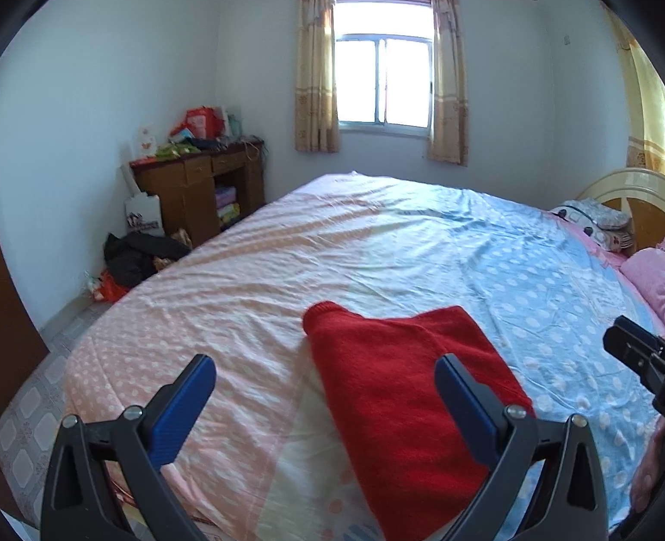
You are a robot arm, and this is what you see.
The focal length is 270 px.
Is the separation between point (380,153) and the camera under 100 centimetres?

No

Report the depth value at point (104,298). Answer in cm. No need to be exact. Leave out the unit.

114

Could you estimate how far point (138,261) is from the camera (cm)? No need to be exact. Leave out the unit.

126

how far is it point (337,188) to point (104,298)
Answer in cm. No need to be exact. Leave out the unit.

148

